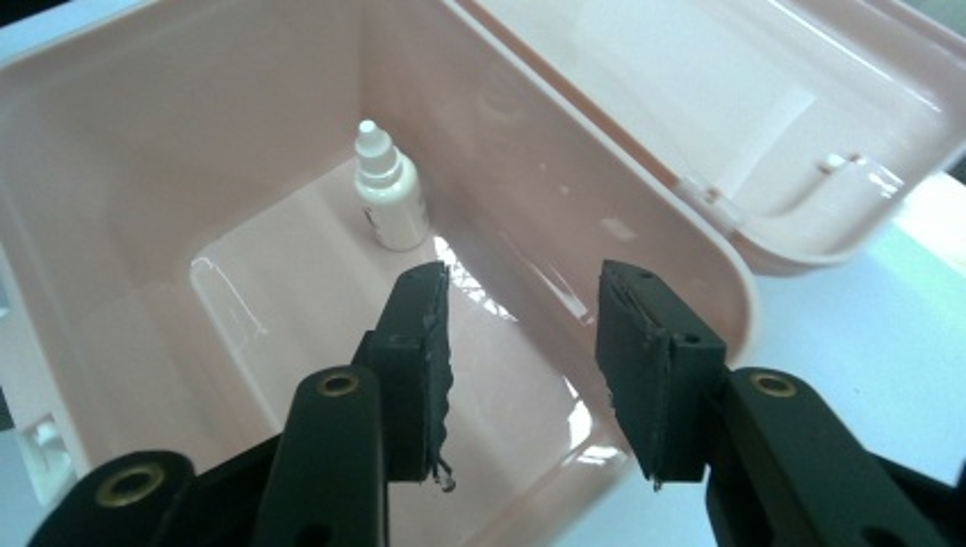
<question>Suppose the small white bottle near (388, 176) gets carried past the lid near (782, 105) to its far side. Would it go left or right across the image?</question>
<answer>Right.</answer>
<question>Is it untrue that the small white bottle near (388, 176) is not right of the lid?</question>
<answer>No.</answer>
